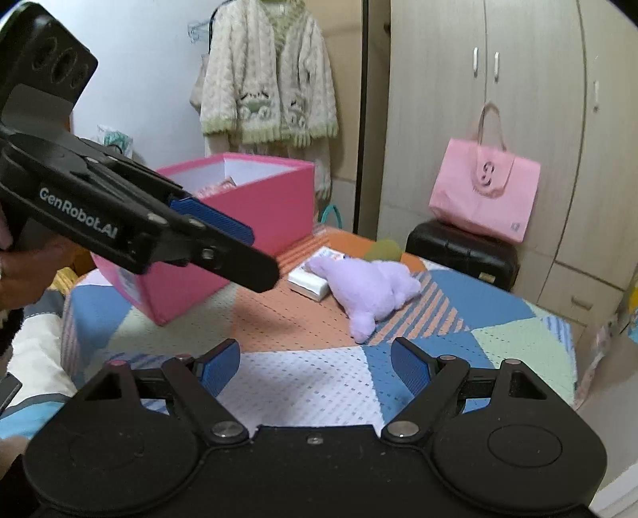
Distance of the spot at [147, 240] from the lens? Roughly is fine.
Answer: 3 inches.
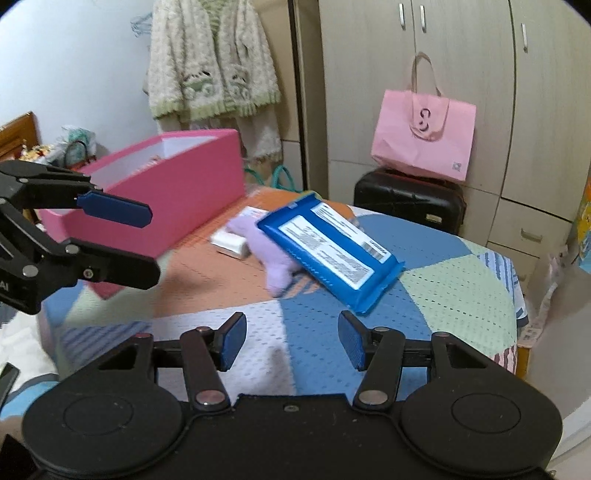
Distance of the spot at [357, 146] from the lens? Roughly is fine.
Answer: 38 inches.
